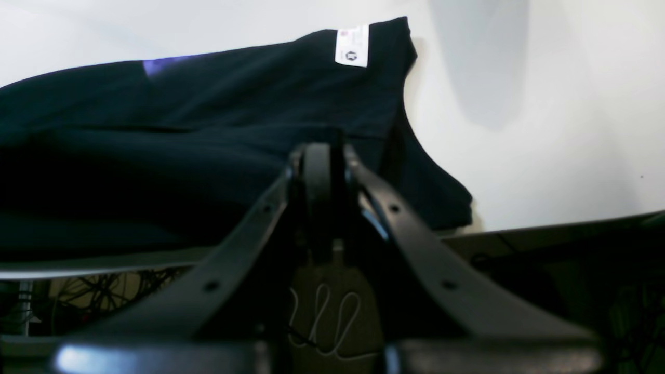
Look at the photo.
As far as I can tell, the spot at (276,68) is 28.6 centimeters from the camera.
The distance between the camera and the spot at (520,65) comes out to 29.2 centimeters.
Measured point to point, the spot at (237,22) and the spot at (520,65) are 31.4 centimeters apart.
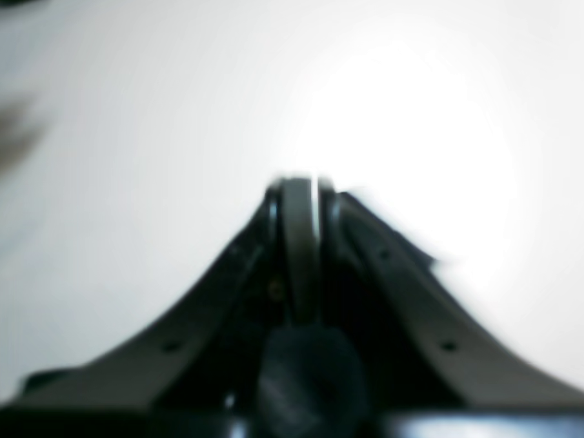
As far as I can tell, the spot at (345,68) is 28.3 centimeters from the camera.
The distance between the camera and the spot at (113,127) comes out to 25.6 centimeters.
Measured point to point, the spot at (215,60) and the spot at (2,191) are 16.9 centimeters apart.
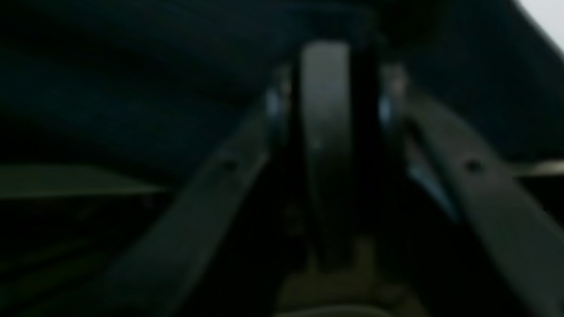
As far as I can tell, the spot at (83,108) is 16.6 centimeters from the camera.
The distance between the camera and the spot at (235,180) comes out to 8.5 centimeters.
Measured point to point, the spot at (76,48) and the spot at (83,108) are 1.8 centimeters apart.
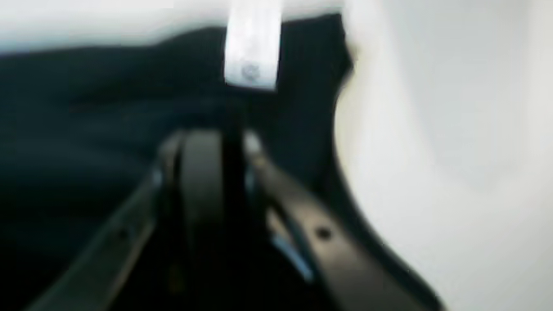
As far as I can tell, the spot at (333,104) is 28.0 centimeters from the camera.
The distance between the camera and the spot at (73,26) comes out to 29.0 centimeters.
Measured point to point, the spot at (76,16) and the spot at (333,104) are 17.8 centimeters apart.
